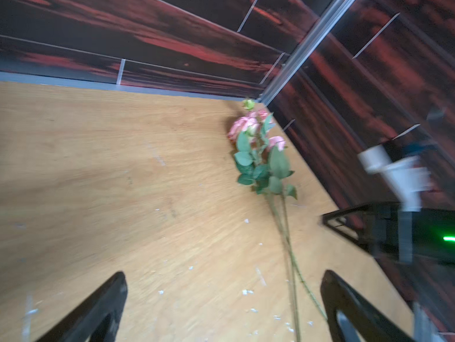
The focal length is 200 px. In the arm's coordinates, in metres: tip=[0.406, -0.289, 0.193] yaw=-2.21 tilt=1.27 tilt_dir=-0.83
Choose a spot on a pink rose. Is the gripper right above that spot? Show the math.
Pink rose: pixel (243, 123)
Going straight down, the gripper lands at: (133, 325)
Gap right in the image ~ 0.130 m
Gap up in the image ~ 0.348 m
Image right, in the arm's axes = (cos(yaw), sin(yaw)) = (cos(-2.21), sin(-2.21)) = (-0.597, -0.803)
Image up, in the arm's axes = (-sin(yaw), cos(yaw)) = (0.803, -0.597)
Move = gap right * image right + gap up * image up = 0.130 * (-0.597, -0.803) + 0.348 * (0.803, -0.597) = (0.202, -0.312) m
Goal = tip + move = (0.406, -0.289) + (0.202, -0.312) = (0.608, -0.601) m
Distance to move = sqrt(0.202**2 + (-0.312)**2) = 0.372 m
Lined up (within 0.02 m)? 0.372 >= 0.02, so no
